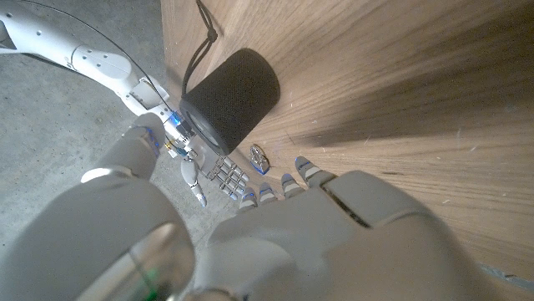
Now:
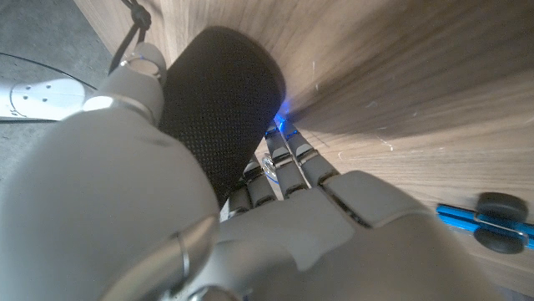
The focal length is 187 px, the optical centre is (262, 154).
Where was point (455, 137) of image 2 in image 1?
[349, 146]
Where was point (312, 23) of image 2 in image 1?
[294, 72]
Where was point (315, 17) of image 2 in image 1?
[295, 70]
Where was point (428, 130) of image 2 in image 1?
[339, 140]
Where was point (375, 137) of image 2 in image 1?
[319, 140]
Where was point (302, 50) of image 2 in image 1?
[288, 81]
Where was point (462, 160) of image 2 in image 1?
[354, 161]
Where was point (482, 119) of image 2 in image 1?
[355, 137]
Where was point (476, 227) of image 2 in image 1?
hidden
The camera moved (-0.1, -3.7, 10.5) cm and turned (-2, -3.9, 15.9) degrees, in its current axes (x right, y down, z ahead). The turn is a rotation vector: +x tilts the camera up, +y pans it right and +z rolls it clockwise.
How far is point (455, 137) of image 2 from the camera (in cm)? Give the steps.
Same point in image 1: (349, 146)
Lens distortion: small
Corrected for the turn = (349, 146) rotated by (2, 3.9, -15.9) degrees = (359, 113)
Parallax in x = 359 - 455 = -96 px
Pixels from centre = 359 - 262 = 97 px
Depth = (focal length * move right - pixels from centre * move ahead) / parallax = (187 * (-0.1) - 97 * 10.5) / (-96) = (-18.7 - 1018.5) / (-96) = -1037.2 / (-96) = 10.8 cm
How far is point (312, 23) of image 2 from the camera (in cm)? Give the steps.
Same point in image 1: (294, 72)
Lens distortion: small, but non-square pixels can throw off triangulation
Depth ~ 9.0 cm
